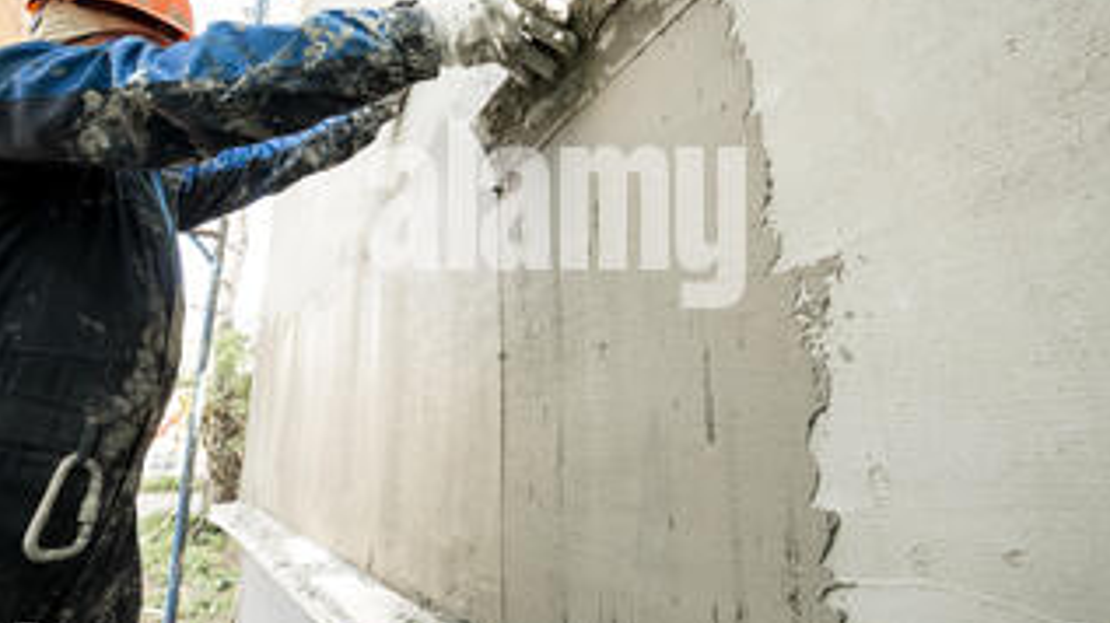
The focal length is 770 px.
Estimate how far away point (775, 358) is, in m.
0.61
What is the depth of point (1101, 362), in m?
0.45
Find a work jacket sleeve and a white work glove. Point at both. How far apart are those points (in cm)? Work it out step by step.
Work jacket sleeve: at (169, 92), depth ≈ 80.0 cm
White work glove: at (502, 22), depth ≈ 84.8 cm
Difference in the image plane ≈ 35.2 cm
Depth difference = 84.8 - 80.0 = 4.8 cm
Distance = √(difference in the image plane² + depth difference²) = √(35.2² + 4.8²) = 35.5 cm
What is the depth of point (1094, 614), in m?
0.45
